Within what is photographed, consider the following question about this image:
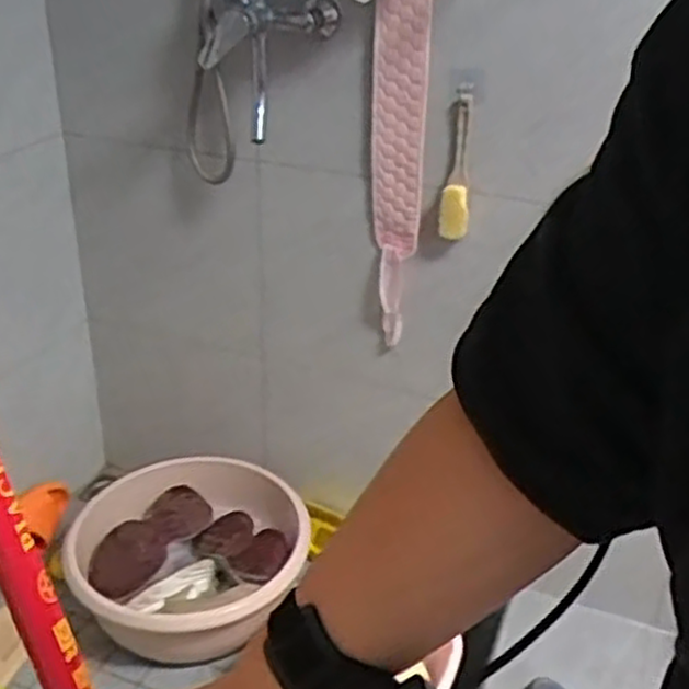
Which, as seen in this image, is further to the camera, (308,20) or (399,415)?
(399,415)

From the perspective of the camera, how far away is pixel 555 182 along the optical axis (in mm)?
1118

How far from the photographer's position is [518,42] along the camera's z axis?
1035 millimetres

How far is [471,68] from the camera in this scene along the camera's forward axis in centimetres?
108.7

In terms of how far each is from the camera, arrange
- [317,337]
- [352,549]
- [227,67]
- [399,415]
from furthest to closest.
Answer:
[317,337] → [399,415] → [227,67] → [352,549]

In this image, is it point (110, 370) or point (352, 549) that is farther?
point (110, 370)

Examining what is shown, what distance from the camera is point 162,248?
1.480m

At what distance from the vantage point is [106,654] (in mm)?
1354

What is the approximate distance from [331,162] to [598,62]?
0.395 m

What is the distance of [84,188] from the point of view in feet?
4.272

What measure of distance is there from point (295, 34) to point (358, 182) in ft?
0.825

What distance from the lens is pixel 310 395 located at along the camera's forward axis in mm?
1411

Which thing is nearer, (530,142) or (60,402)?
(530,142)

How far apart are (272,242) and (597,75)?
600 millimetres

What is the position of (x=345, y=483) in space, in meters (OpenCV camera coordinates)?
(0.002, 0.240, 1.453)

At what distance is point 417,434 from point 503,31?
773mm

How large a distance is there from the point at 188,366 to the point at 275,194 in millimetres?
380

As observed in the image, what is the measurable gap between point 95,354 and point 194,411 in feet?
0.704

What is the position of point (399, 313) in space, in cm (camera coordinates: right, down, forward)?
(8.5, -4.8, 129.7)

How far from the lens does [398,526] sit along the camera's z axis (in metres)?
0.408

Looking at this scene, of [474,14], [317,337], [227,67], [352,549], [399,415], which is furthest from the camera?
[317,337]

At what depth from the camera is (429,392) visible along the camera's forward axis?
1.313m

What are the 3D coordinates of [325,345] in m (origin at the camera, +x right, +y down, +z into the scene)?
(-0.032, 0.002, 1.451)
